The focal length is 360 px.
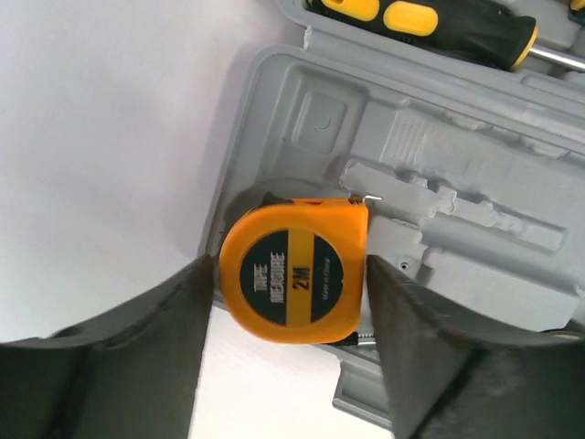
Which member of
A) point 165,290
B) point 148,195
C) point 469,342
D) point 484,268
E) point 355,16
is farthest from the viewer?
point 148,195

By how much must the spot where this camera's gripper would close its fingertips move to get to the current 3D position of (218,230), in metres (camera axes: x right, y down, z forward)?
(-0.034, -0.014, 0.016)

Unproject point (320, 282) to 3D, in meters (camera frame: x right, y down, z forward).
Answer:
(0.009, 0.023, 0.132)

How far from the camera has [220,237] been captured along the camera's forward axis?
16.7cm

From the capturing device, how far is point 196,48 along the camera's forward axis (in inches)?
6.57

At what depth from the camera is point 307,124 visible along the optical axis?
16.3cm

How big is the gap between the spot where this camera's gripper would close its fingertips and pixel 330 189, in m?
0.043

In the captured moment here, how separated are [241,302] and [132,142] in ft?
0.356

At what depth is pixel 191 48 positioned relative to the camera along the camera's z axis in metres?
0.167

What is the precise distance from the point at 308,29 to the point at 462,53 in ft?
0.193

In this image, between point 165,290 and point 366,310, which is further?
point 366,310

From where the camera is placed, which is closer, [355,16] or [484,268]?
[355,16]

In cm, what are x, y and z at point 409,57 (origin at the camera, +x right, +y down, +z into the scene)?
(4.3, -6.2, 13.4)

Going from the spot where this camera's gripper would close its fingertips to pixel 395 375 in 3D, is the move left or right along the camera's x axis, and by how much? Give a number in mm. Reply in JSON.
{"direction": "right", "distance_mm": 33}

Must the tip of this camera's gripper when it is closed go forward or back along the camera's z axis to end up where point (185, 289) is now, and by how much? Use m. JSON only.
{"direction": "back", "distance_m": 0.042}

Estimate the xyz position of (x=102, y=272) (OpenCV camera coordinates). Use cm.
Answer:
(-11.3, 3.0, 20.7)

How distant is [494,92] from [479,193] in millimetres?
45

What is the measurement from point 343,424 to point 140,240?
0.158 m

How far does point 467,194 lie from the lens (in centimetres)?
15.5

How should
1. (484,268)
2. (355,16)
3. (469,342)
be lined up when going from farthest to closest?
1. (484,268)
2. (355,16)
3. (469,342)

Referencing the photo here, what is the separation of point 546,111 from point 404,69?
5.4 cm

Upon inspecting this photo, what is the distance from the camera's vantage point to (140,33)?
170 millimetres

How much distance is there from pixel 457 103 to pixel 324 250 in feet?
0.249

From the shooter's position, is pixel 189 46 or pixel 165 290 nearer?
pixel 165 290

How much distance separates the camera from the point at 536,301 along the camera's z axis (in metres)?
0.154

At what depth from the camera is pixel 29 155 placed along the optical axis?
0.644ft

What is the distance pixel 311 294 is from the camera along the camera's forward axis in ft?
0.434
